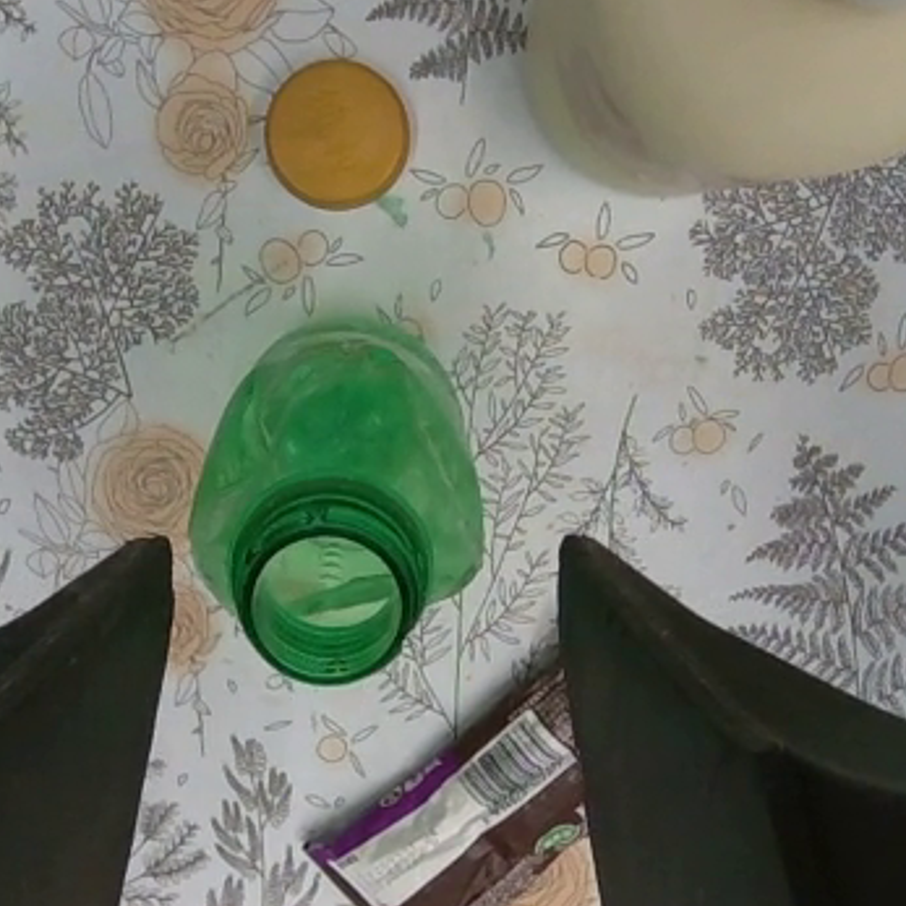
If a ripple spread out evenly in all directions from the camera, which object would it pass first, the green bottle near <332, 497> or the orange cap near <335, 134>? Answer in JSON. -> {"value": "the green bottle"}
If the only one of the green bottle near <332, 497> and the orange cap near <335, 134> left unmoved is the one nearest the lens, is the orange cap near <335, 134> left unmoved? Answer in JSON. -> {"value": "no"}
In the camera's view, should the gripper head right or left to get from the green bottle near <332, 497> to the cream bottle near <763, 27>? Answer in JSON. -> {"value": "right"}
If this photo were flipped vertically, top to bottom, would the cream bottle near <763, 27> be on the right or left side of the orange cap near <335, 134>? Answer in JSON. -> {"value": "right"}
